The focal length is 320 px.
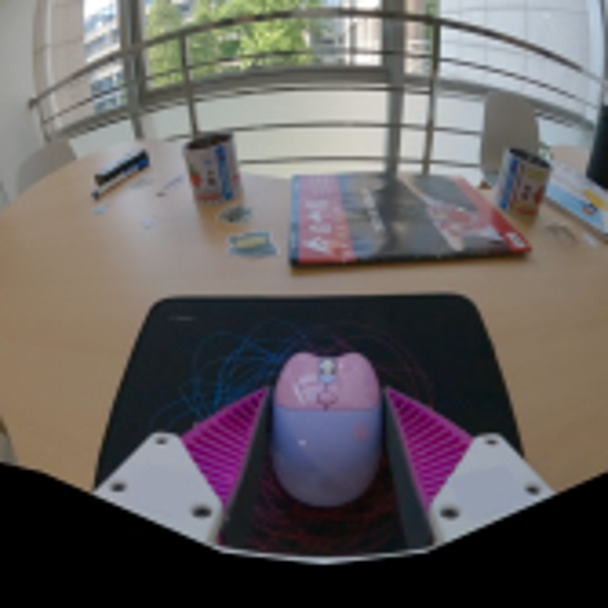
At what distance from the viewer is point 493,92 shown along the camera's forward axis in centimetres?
93.0

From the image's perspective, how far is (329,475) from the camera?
0.131 meters

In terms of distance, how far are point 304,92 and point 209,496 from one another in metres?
1.753

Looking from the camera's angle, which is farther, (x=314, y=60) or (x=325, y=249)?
(x=314, y=60)

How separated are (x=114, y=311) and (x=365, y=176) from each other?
14.79 inches

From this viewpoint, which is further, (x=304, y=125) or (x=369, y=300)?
(x=304, y=125)

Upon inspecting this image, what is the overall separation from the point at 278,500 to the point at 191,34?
1867 mm

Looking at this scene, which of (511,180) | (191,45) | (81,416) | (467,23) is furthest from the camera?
(191,45)

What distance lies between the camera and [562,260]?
0.958 feet

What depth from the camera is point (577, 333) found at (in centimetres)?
22.0

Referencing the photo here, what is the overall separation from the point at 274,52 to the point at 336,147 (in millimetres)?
649

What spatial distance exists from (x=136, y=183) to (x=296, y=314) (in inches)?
17.86

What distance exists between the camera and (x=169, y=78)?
4.521 ft

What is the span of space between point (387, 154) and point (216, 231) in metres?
1.555

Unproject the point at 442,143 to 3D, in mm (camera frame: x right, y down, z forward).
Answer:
(765, -882, 1490)

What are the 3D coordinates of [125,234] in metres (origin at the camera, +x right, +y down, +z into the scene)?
(-0.246, -0.089, 0.380)

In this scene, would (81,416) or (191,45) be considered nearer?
(81,416)

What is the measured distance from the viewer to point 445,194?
0.392 m

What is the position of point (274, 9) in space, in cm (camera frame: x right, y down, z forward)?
(-17.9, -143.3, 104.1)

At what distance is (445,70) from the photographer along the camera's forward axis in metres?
1.191

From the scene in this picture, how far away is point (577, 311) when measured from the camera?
0.779 ft

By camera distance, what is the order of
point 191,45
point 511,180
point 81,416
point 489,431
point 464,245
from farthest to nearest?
point 191,45 → point 511,180 → point 464,245 → point 81,416 → point 489,431

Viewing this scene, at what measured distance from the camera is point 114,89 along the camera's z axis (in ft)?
4.498
